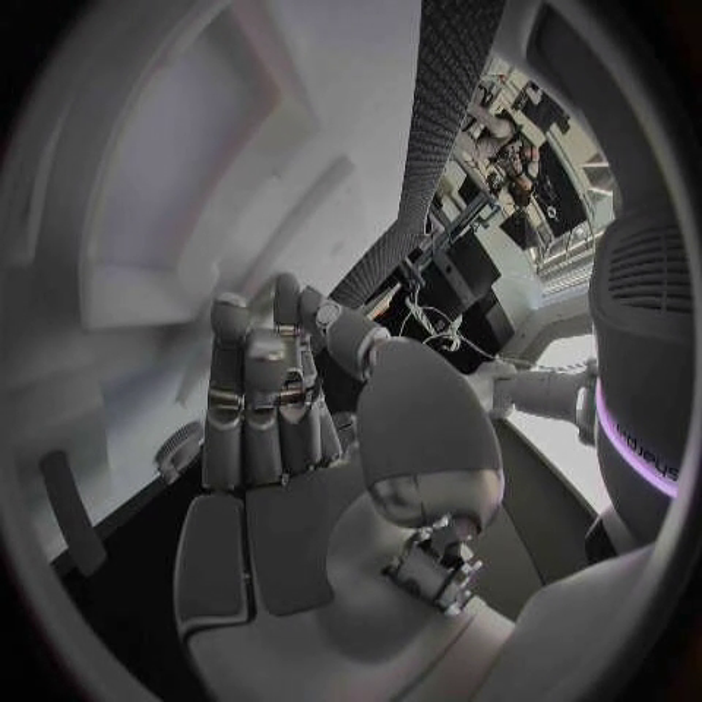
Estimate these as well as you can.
Checking the spot at (x=183, y=423) against the spot at (x=369, y=244), the farther from the camera turns out to be the spot at (x=369, y=244).
From the viewpoint of this photo, the spot at (x=445, y=262) is 1.03 meters away.
The camera's distance to the spot at (x=309, y=247) is greater than its distance to the spot at (x=313, y=148) by 0.06 meters.
The range from the camera to the spot at (x=272, y=284) is 0.12 meters.
The distance separating the spot at (x=309, y=247) and the spot at (x=313, y=148) is roughly 0.06 meters.
Taking depth into account, the spot at (x=272, y=284) and the spot at (x=369, y=244) are 0.14 meters apart.
